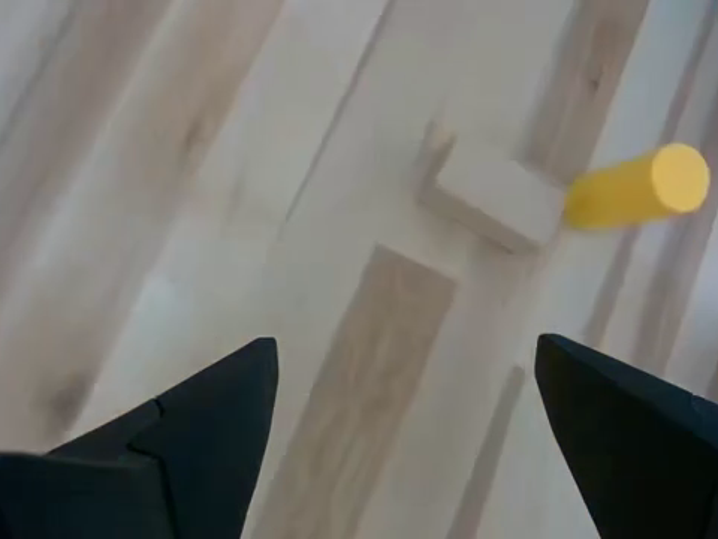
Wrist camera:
### Tell me the sideways offset of the yellow cylinder relative to the end effector. In cm, please.
10.8 cm to the right

### my fingertips and the plain wood block at (485, 192), less than 8 cm apart?
no

### How far off is the yellow cylinder from whoever took this picture? In cm, please.
21.2 cm

